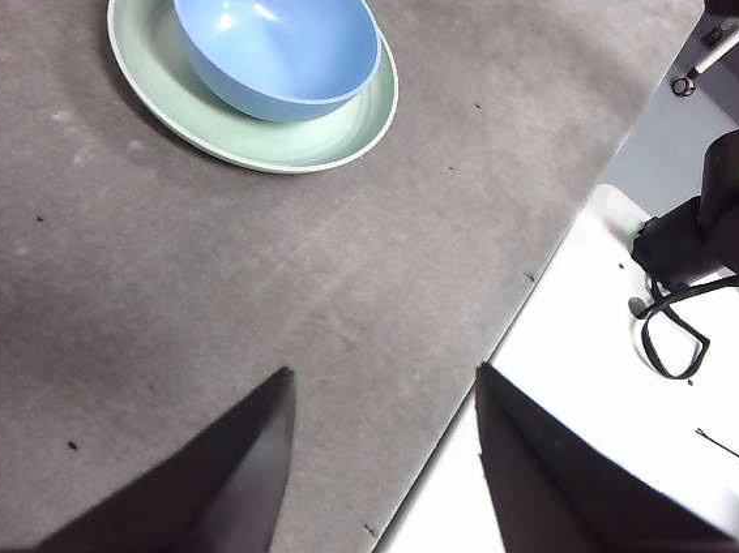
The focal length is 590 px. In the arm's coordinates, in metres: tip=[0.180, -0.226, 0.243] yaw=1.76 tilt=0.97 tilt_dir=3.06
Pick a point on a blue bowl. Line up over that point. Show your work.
Blue bowl: pixel (282, 38)
Going straight down, the gripper lands at: (228, 519)
Gap right in the picture ≈ -0.010 m (as if seen from straight overhead; perspective puts the point's pixel right of the landing spot)
Gap up in the picture ≈ 0.324 m
Picture right, in the arm's axes = (cos(yaw), sin(yaw)) = (cos(1.76), sin(1.76)) = (-0.188, 0.982)
Picture up, in the arm's axes = (-sin(yaw), cos(yaw)) = (-0.982, -0.188)
Move = gap right · picture right + gap up · picture up = -0.010 · (-0.188, 0.982) + 0.324 · (-0.982, -0.188) = (-0.316, -0.071) m
Goal = tip + move = (0.180, -0.226) + (-0.316, -0.071) = (-0.136, -0.297) m
Distance to move = √((-0.316)² + (-0.071)²) = 0.324 m
Already lined up (within 0.02 m)? 0.324 ≥ 0.02, so no
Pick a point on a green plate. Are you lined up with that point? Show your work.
Green plate: pixel (144, 28)
Going straight down, the gripper lands at: (228, 519)
Gap right in the picture ≈ -0.101 m
Gap up in the picture ≈ 0.288 m
Picture right, in the arm's axes = (cos(yaw), sin(yaw)) = (cos(1.76), sin(1.76)) = (-0.188, 0.982)
Picture up, in the arm's axes = (-sin(yaw), cos(yaw)) = (-0.982, -0.188)
Move = gap right · picture right + gap up · picture up = -0.101 · (-0.188, 0.982) + 0.288 · (-0.982, -0.188) = (-0.264, -0.153) m
Goal = tip + move = (0.180, -0.226) + (-0.264, -0.153) = (-0.084, -0.379) m
Distance to move = √((-0.264)² + (-0.153)²) = 0.305 m
Lined up (within 0.02 m)? 0.305 ≥ 0.02, so no
